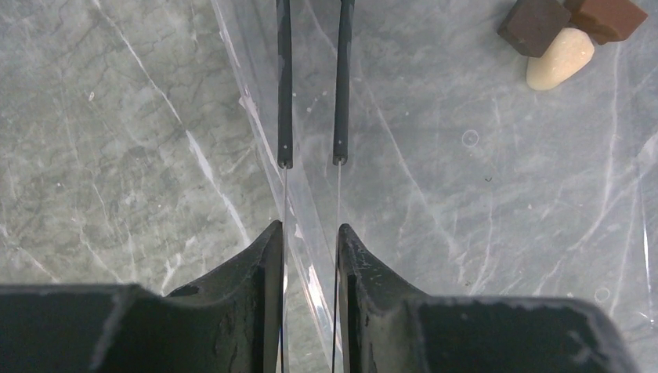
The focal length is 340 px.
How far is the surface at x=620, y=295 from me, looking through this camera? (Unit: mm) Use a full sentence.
The distance from the camera to the surface at x=620, y=295 is 237mm.

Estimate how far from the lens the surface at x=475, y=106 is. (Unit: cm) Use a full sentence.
The z-distance from the camera to the surface at x=475, y=106 is 20.4cm.

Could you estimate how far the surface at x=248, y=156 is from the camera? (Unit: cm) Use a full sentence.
Relative to the camera, the surface at x=248, y=156 sits at a depth of 20.3cm.

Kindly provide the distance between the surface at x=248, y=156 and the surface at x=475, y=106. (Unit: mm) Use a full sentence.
distance from the surface at x=248, y=156 to the surface at x=475, y=106 is roughly 140mm

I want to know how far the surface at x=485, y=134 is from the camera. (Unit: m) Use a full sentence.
Seen from the camera, the surface at x=485, y=134 lies at a depth of 0.208m.

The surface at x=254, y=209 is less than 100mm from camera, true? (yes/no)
No.

